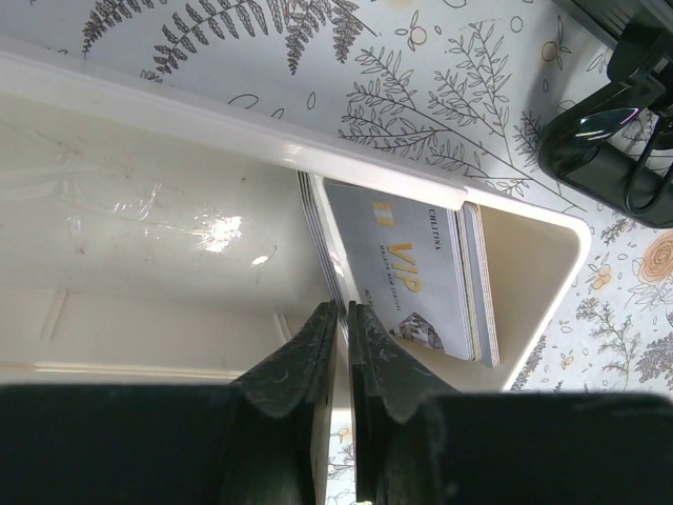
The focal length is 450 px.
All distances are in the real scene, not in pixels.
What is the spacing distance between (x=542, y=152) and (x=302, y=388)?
0.566 feet

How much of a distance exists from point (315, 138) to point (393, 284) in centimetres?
7.0

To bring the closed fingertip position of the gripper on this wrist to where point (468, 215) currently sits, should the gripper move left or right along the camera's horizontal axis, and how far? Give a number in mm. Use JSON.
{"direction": "right", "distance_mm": 42}

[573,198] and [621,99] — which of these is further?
[573,198]

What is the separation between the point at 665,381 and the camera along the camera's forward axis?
36.8cm

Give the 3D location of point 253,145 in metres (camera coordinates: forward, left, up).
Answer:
(0.111, 0.020, 0.026)

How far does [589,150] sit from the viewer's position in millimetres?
195

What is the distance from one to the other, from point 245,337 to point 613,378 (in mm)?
299

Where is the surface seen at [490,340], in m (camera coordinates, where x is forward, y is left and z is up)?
(0.185, -0.064, -0.036)

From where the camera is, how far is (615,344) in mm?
317

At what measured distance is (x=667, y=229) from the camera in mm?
277

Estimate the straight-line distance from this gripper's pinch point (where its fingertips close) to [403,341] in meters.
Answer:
0.078

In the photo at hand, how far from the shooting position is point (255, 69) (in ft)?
0.531

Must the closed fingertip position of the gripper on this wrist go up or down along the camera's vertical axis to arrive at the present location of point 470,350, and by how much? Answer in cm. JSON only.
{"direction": "down", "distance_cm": 2.2}

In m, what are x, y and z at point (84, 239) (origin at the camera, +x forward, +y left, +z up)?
(0.166, 0.091, 0.005)

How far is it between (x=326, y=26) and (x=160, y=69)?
60mm

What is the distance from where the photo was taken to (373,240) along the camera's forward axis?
186mm

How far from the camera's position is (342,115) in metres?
0.179

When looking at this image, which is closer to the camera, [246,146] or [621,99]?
[246,146]

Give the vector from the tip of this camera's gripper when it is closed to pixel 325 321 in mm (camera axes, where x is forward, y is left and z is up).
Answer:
(-27, 6, 2)

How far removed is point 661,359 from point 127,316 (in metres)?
0.388

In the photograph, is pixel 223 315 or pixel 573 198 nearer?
pixel 223 315

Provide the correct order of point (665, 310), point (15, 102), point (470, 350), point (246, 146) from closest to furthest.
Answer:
point (246, 146) < point (15, 102) < point (470, 350) < point (665, 310)

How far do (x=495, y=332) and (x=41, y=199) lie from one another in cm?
17.6

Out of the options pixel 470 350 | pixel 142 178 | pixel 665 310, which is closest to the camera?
pixel 142 178

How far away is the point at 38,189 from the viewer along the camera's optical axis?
0.154 m

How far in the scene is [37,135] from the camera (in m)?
0.147
